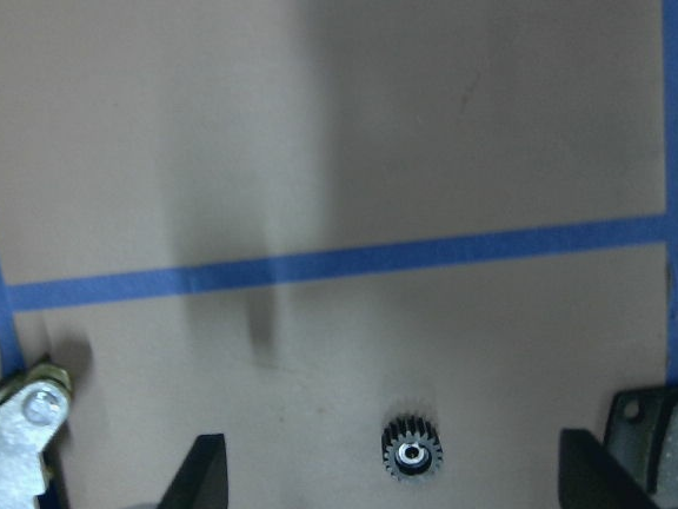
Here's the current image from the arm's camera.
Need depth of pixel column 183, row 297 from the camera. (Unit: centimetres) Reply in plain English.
The depth of pixel column 183, row 297 is 19.4 centimetres.
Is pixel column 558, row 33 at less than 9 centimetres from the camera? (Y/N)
N
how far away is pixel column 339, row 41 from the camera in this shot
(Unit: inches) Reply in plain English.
The camera sees pixel column 339, row 41 at a depth of 6.9 inches.
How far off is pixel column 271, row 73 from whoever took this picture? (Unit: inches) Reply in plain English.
From the lens, pixel column 271, row 73 is about 7.0 inches away.
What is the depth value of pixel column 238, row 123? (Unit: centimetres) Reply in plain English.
Pixel column 238, row 123 sits 18.1 centimetres from the camera.
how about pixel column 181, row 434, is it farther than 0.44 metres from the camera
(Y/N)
N
